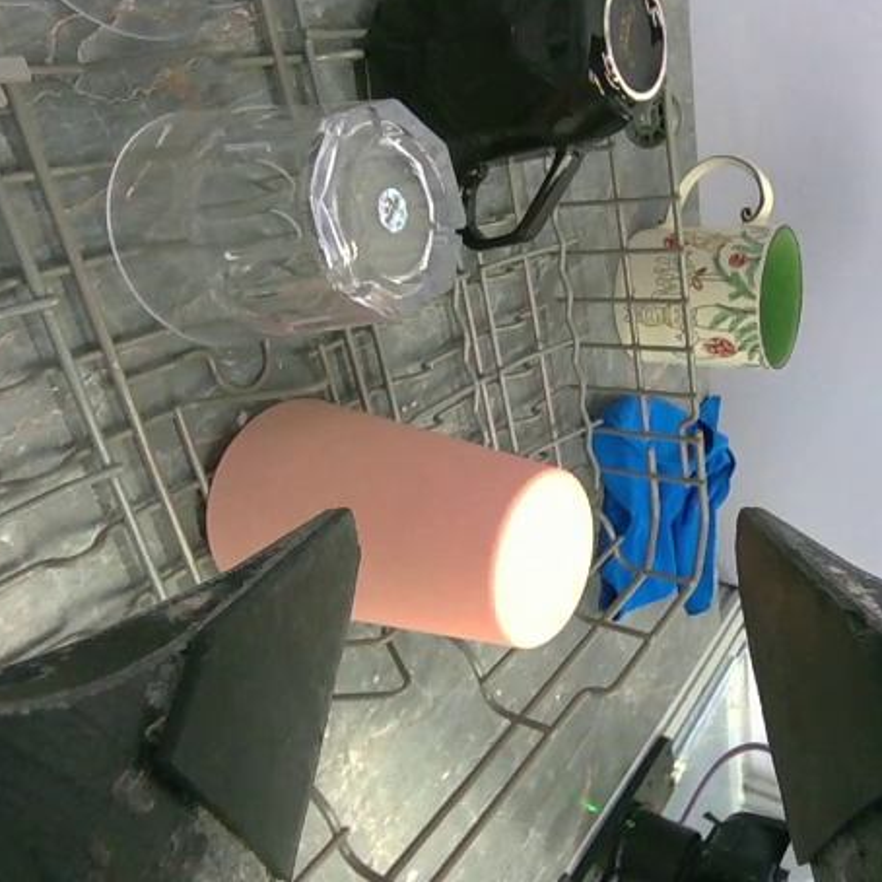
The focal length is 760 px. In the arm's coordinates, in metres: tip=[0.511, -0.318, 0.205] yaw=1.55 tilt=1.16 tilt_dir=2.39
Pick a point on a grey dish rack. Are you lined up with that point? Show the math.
Grey dish rack: pixel (78, 426)
Spot straight below the gripper: (70, 436)
Error right in the picture ≈ 0.003 m
Error up in the picture ≈ 0.003 m
Picture right, in the arm's axes = (cos(yaw), sin(yaw)) = (cos(1.55), sin(1.55)) = (0.021, 1.000)
Picture up, in the arm's axes = (-sin(yaw), cos(yaw)) = (-1.000, 0.021)
Move = error right × picture right + error up × picture up = 0.003 × (0.021, 1.000) + 0.003 × (-1.000, 0.021) = (-0.003, 0.003) m
Goal = tip + move = (0.511, -0.318) + (-0.003, 0.003) = (0.508, -0.315) m
Distance to move = √((-0.003)² + 0.003²) = 0.004 m
Lined up (within 0.02 m)? 0.004 < 0.02, so yes
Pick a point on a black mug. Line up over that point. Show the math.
Black mug: pixel (527, 55)
Spot straight below the gripper: (70, 436)
Error right in the picture ≈ 0.131 m
Error up in the picture ≈ 0.138 m
Picture right, in the arm's axes = (cos(yaw), sin(yaw)) = (cos(1.55), sin(1.55)) = (0.021, 1.000)
Picture up, in the arm's axes = (-sin(yaw), cos(yaw)) = (-1.000, 0.021)
Move = error right × picture right + error up × picture up = 0.131 × (0.021, 1.000) + 0.138 × (-1.000, 0.021) = (-0.135, 0.134) m
Goal = tip + move = (0.511, -0.318) + (-0.135, 0.134) = (0.376, -0.184) m
Distance to move = √((-0.135)² + 0.134²) = 0.190 m
Lined up to begin with (within 0.02 m)? 0.190 ≥ 0.02, so no
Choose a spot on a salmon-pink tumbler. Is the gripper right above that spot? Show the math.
Salmon-pink tumbler: pixel (474, 533)
Spot straight below the gripper: (70, 436)
Error right in the picture ≈ 0.057 m
Error up in the picture ≈ -0.028 m
Picture right, in the arm's axes = (cos(yaw), sin(yaw)) = (cos(1.55), sin(1.55)) = (0.021, 1.000)
Picture up, in the arm's axes = (-sin(yaw), cos(yaw)) = (-1.000, 0.021)
Move = error right × picture right + error up × picture up = 0.057 × (0.021, 1.000) + (-0.028) × (-1.000, 0.021) = (0.029, 0.056) m
Goal = tip + move = (0.511, -0.318) + (0.029, 0.056) = (0.540, -0.262) m
Distance to move = √(0.029² + 0.056²) = 0.063 m
Lined up (within 0.02 m)? 0.063 ≥ 0.02, so no
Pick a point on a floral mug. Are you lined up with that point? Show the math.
Floral mug: pixel (733, 278)
Spot straight below the gripper: (70, 436)
Error right in the picture ≈ 0.379 m
Error up in the picture ≈ 0.062 m
Picture right, in the arm's axes = (cos(yaw), sin(yaw)) = (cos(1.55), sin(1.55)) = (0.021, 1.000)
Picture up, in the arm's axes = (-sin(yaw), cos(yaw)) = (-1.000, 0.021)
Move = error right × picture right + error up × picture up = 0.379 × (0.021, 1.000) + 0.062 × (-1.000, 0.021) = (-0.054, 0.380) m
Goal = tip + move = (0.511, -0.318) + (-0.054, 0.380) = (0.457, 0.062) m
Distance to move = √((-0.054)² + 0.380²) = 0.384 m
Lined up (within 0.02 m)? 0.384 ≥ 0.02, so no
